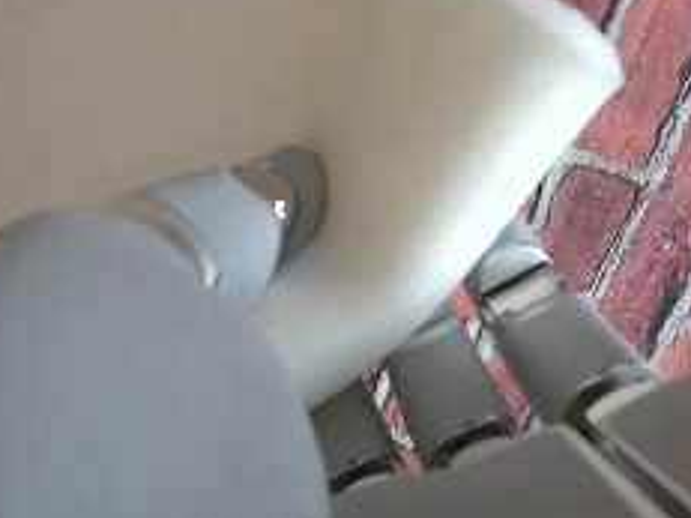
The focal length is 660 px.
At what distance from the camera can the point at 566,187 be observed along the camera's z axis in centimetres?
47.8

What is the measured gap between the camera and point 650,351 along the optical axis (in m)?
0.551

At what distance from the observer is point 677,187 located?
491mm

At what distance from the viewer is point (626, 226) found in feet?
1.635
